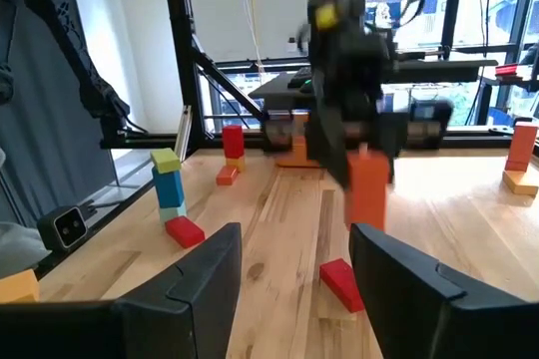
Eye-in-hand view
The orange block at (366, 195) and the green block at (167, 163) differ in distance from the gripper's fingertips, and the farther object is the green block.
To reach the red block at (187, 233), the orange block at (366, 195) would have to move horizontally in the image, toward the left.
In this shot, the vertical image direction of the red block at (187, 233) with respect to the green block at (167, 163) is down.
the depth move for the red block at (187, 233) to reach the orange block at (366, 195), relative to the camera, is closer
